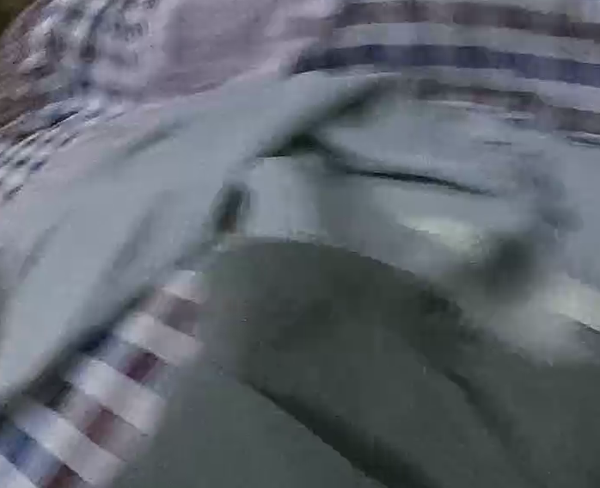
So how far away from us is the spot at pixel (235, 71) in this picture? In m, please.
0.575 m
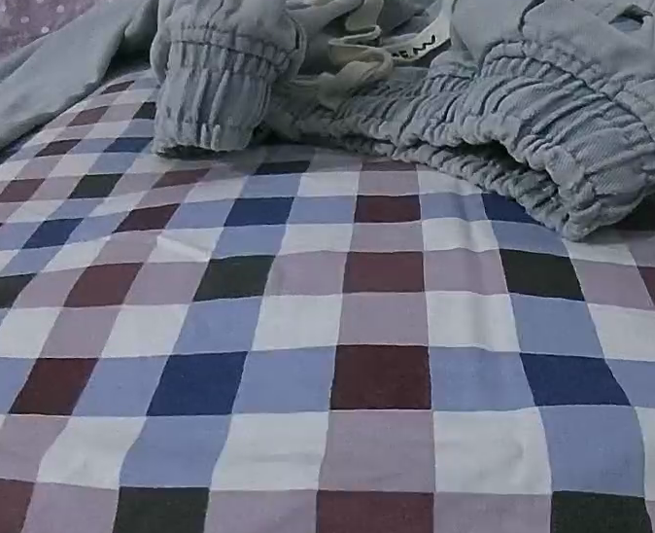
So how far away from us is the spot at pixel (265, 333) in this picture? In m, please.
0.165 m
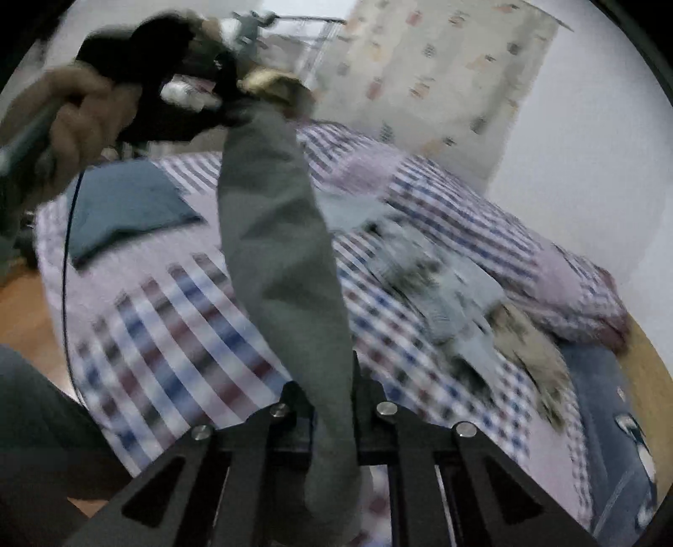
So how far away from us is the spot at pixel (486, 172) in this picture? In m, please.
1.003 m
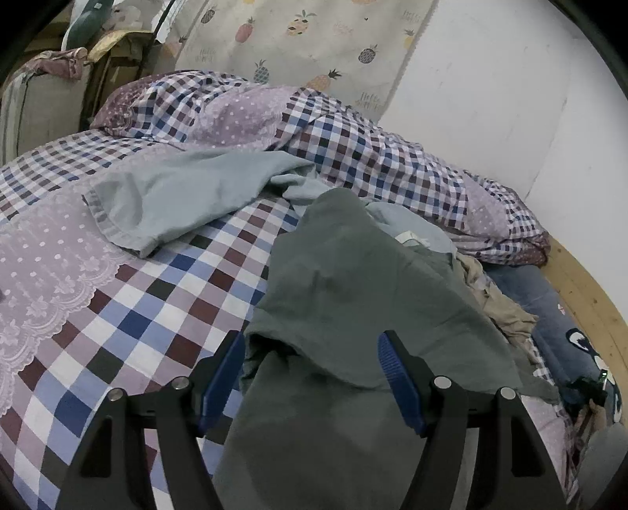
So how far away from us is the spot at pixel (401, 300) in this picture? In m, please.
0.226 m
